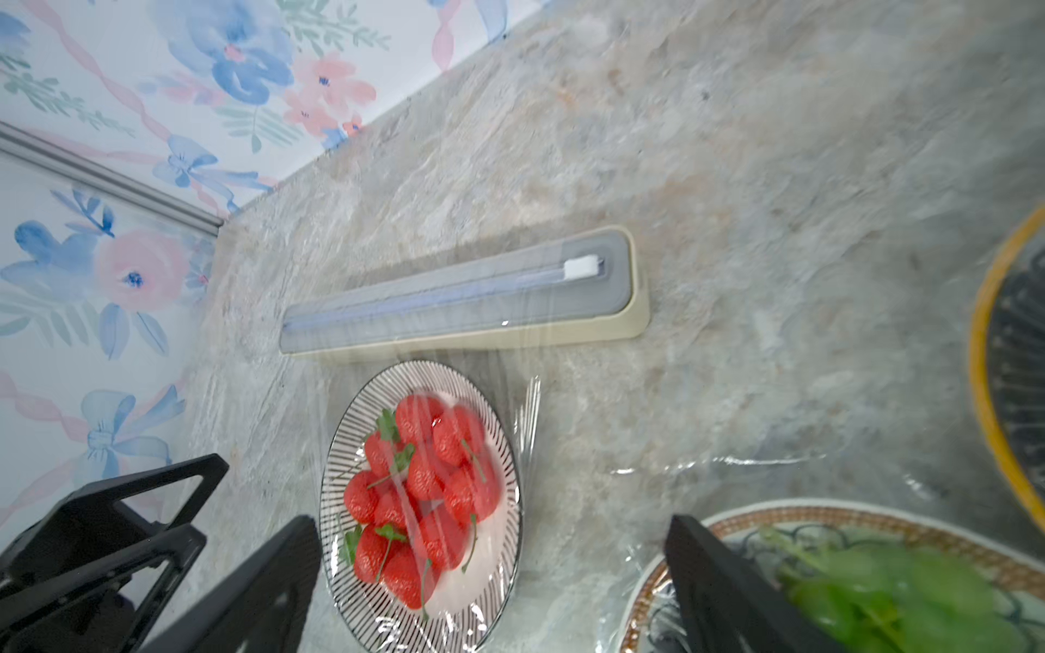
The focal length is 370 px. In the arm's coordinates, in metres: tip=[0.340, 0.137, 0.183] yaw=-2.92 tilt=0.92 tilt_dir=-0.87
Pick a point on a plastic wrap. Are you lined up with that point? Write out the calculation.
Plastic wrap: at (526, 406)
Going straight down, the gripper lands at: (640, 489)
Error right in the image ≈ -0.081 m
Error up in the image ≈ 0.053 m
Image right, in the arm's axes = (cos(yaw), sin(yaw)) = (cos(-2.92), sin(-2.92)) = (-0.976, -0.220)
Image up, in the arm's axes = (-sin(yaw), cos(yaw)) = (0.220, -0.976)
Move = error right × image right + error up × image up = -0.081 × (-0.976, -0.220) + 0.053 × (0.220, -0.976) = (0.091, -0.034) m
New position = tip + move = (0.340, 0.137) + (0.091, -0.034) = (0.431, 0.103) m
Distance to move = √(0.091² + (-0.034)²) = 0.097 m
Lined up (within 0.02 m)? 0.097 ≥ 0.02, so no
